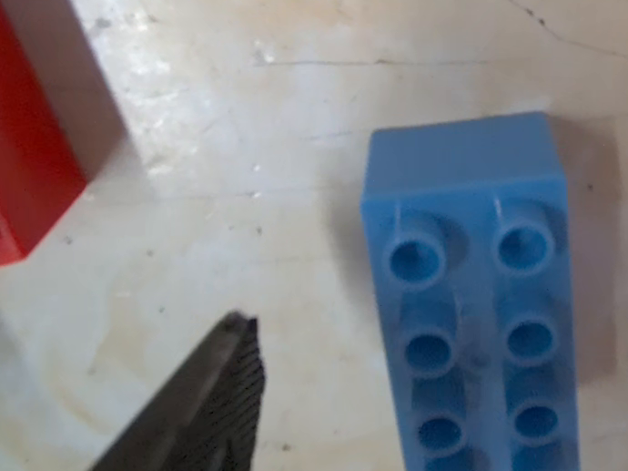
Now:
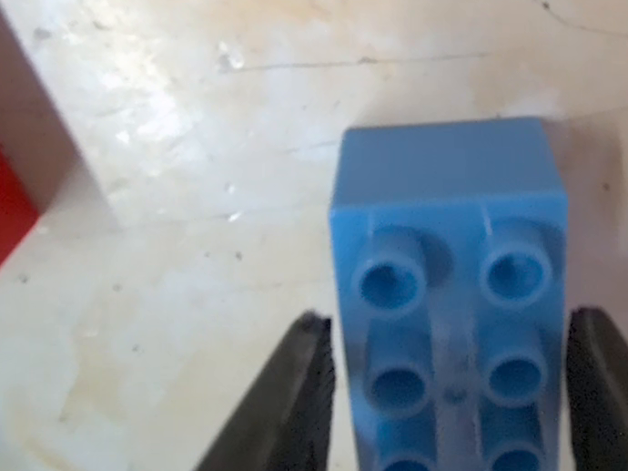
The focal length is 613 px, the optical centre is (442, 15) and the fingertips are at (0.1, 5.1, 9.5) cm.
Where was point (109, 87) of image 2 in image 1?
[157, 73]
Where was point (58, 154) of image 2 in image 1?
[108, 130]
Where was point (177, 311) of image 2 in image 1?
[201, 277]
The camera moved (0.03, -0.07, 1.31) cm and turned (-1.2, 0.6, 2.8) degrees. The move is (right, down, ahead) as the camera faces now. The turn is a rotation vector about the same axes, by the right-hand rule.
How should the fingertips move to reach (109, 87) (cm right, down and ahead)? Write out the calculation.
Same point in image 1: (157, 73)
Lens distortion: small
With the camera's turn undone = (157, 73) rotated by (1.2, -0.6, -2.8) degrees = (153, 74)
Shift in x = 153 − 109 = 44 px
Pixels from centre = 153 − 442 = -289 px
Depth = (focal length × move right − pixels from centre × move ahead) ÷ shift = (613 × 0.03 − (-289) × 1.31) ÷ 44 = (18.39 − (-378.59)) ÷ 44 = 396.98 ÷ 44 = 9.0 cm
Right of the camera = (x − centre x) × depth ÷ focal length = (109 − 442) × 9.0 ÷ 613 = -4.9 cm
Down from the camera = (y − centre y) × depth ÷ focal length = (87 − 15) × 9.0 ÷ 613 = 1.1 cm
From the fingertips = (right, down, depth) − fingertips = (-4.9, 1.1, 9.0) − (0.1, 5.1, 9.5) = (-5.0, -4.0, -0.5) cm
Between the fingers? no
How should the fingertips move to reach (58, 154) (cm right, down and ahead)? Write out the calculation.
Same point in image 1: (108, 130)
Lens distortion: small
With the camera's turn undone = (108, 130) rotated by (1.2, -0.6, -2.8) degrees = (107, 134)
Shift in x = 107 − 58 = 49 px
Pixels from centre = 107 − 442 = -335 px
Depth = (focal length × move right − pixels from centre × move ahead) ÷ shift = (613 × 0.03 − (-335) × 1.31) ÷ 49 = (18.39 − (-438.85)) ÷ 49 = 457.24 ÷ 49 = 9.3 cm
Right of the camera = (x − centre x) × depth ÷ focal length = (58 − 442) × 9.3 ÷ 613 = -5.8 cm
Down from the camera = (y − centre y) × depth ÷ focal length = (154 − 15) × 9.3 ÷ 613 = 2.1 cm
From the fingertips = (right, down, depth) − fingertips = (-5.8, 2.1, 9.3) − (0.1, 5.1, 9.5) = (-5.9, -3.0, -0.2) cm
Between the fingers? no
